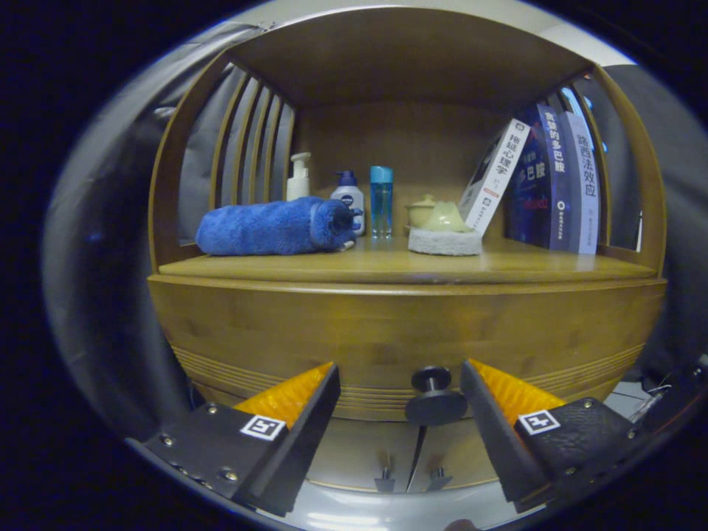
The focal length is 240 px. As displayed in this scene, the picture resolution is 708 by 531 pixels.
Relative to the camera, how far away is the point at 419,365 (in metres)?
0.146

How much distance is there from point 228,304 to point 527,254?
292 mm

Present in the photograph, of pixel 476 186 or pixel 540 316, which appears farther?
pixel 476 186

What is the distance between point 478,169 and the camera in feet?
1.291

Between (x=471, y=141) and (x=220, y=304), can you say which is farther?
(x=471, y=141)

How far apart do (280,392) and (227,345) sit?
3.72 inches

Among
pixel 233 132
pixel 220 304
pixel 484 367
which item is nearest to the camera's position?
pixel 484 367

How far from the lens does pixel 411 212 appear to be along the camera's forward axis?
38.2 centimetres

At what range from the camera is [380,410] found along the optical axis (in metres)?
0.150

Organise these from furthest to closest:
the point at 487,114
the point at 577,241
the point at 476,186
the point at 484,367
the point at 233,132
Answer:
the point at 487,114 > the point at 476,186 > the point at 233,132 > the point at 577,241 > the point at 484,367

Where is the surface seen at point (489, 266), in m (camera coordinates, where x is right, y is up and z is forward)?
(0.098, 0.000, 0.157)

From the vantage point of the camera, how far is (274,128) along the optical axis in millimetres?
381

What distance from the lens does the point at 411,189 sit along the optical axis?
46.3 centimetres

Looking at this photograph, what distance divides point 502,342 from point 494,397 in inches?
2.49

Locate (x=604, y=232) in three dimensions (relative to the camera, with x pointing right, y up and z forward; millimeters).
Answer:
(330, 59, 188)

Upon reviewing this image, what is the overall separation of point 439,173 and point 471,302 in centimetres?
41.1

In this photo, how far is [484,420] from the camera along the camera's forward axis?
0.078m

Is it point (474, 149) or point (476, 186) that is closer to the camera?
point (476, 186)

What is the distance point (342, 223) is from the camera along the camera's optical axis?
264mm

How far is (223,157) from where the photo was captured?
266 mm

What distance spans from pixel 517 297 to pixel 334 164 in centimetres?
47.0

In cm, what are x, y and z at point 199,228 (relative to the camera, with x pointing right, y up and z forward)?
(-18.1, 4.9, 23.4)

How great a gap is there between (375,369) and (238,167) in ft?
1.162
